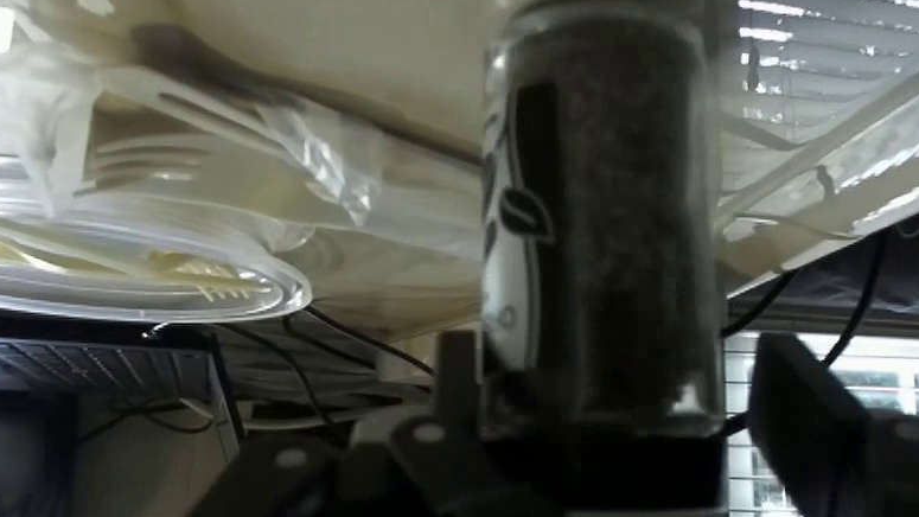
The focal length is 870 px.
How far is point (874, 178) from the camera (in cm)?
23.5
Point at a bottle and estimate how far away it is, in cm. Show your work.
Pixel: (627, 210)
Edge pixels: (483, 210), (714, 210)
Apparent size = 714 − 483 = 231 px
Actual size ≈ 4.0 cm
Distance from the camera = focal length × actual size / apparent size = 870 × 4.0 / 231 = 15.1 cm
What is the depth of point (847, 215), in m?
0.268
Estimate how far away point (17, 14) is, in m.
0.173
